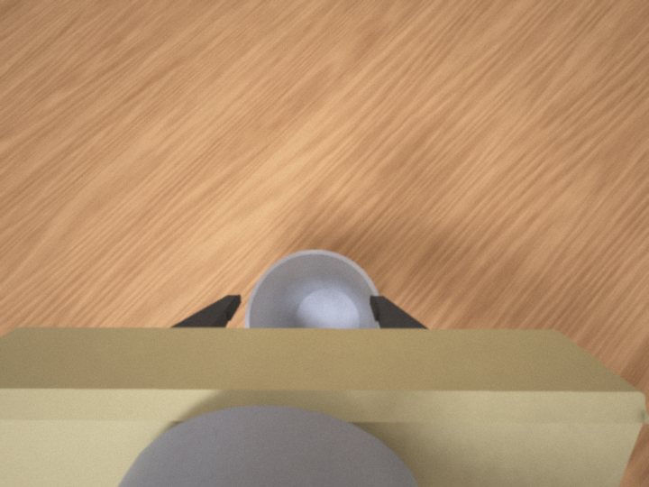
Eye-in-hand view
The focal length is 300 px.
1. Looking at this photo, what's the depth of the cup at (312, 294)? Answer in centimeters. Round it.
The depth is 27 cm.
2. Looking at this photo, what's the depth of pixel (223, 246)? Answer in centimeters. Round it.
The depth is 30 cm.
3. Looking at this photo, what's the depth of pixel (101, 134)? Answer in centimeters. Round it.
The depth is 37 cm.
4. Looking at this photo, what's the depth of pixel (229, 209)? Answer in centimeters. Round it.
The depth is 31 cm.
5. Looking at this photo, what's the depth of pixel (643, 454)? Answer in centimeters. Round it.
The depth is 21 cm.
6. Looking at this photo, what's the depth of pixel (215, 299)? Answer in centimeters. Round it.
The depth is 29 cm.
7. please estimate depth for pixel (451, 40)
Answer in centimeters. Round it.
Roughly 34 cm from the viewpoint.
